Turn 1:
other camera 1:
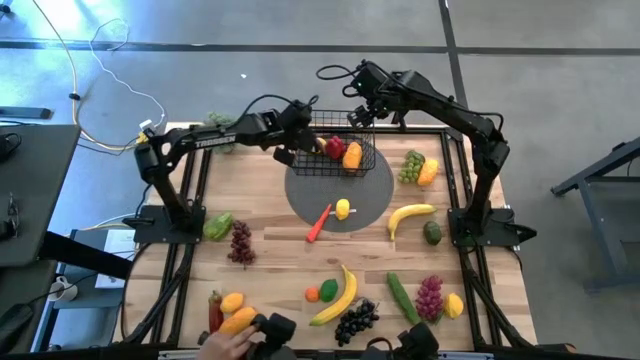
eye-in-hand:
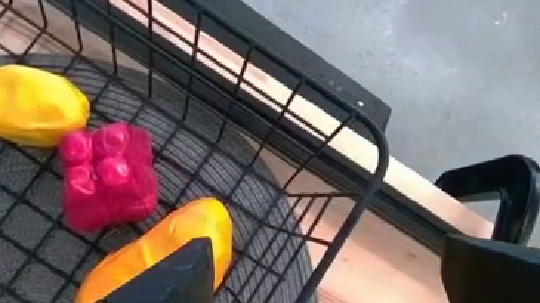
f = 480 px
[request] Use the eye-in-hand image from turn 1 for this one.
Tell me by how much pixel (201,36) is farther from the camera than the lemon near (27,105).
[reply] 7.0 centimetres
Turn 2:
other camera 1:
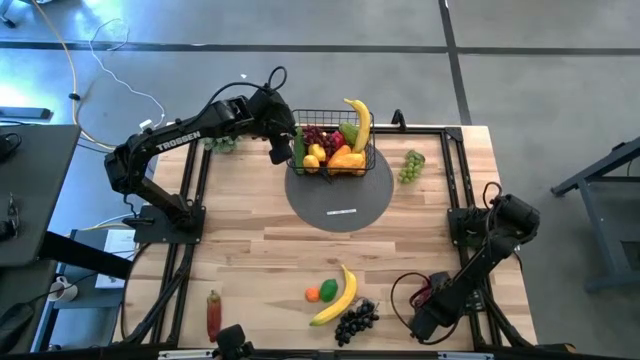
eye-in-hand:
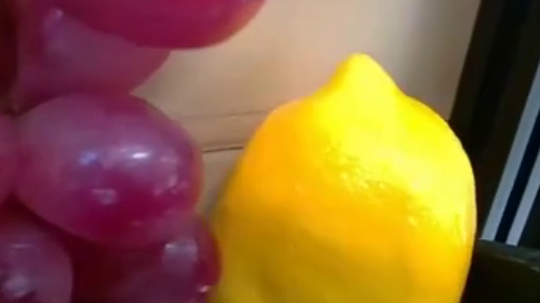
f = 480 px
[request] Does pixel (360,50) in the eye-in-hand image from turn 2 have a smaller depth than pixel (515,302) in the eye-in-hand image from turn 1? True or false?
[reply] false
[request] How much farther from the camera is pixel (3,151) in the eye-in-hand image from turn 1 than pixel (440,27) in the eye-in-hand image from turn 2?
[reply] 20.7 centimetres
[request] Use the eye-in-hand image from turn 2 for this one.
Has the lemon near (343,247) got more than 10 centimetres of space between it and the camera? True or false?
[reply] false
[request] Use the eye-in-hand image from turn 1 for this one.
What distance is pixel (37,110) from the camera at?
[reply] 28.9 centimetres
